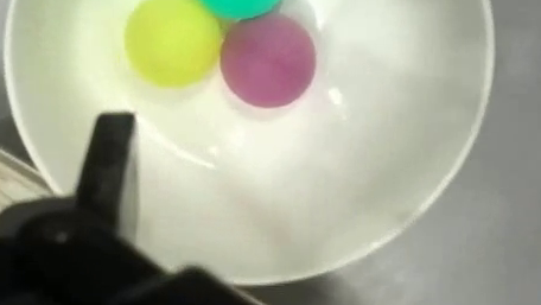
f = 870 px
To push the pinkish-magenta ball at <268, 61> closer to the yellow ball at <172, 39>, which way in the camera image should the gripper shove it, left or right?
Left

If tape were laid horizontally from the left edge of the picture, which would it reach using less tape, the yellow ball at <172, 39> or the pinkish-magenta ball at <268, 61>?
The yellow ball

